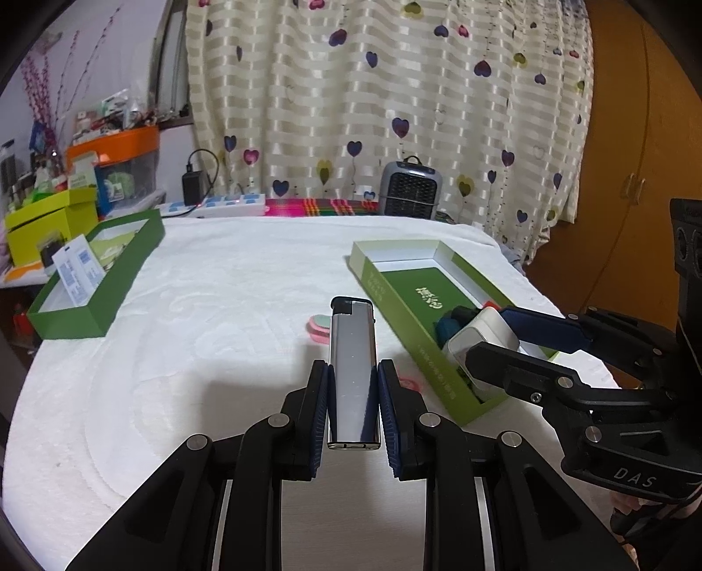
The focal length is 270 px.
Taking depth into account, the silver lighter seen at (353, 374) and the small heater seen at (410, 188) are 17.5 inches apart.
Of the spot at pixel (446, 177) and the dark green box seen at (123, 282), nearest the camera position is the dark green box seen at (123, 282).
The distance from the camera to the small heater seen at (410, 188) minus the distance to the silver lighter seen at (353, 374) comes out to 14.1 inches.
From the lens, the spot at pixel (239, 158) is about 24.7 inches away.
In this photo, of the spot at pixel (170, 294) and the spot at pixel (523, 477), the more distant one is the spot at pixel (170, 294).
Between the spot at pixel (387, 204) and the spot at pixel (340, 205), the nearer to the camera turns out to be the spot at pixel (387, 204).
